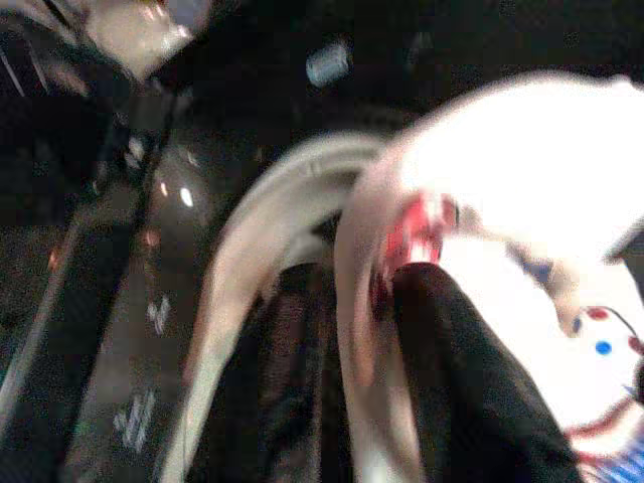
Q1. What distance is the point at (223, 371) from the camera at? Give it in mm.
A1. about 66 mm

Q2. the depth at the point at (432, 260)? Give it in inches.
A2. about 3.9 in

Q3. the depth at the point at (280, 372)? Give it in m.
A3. about 0.062 m

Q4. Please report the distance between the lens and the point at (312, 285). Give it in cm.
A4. about 8.2 cm

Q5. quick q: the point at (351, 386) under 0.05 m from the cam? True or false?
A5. false

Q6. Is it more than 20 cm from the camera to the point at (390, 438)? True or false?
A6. false

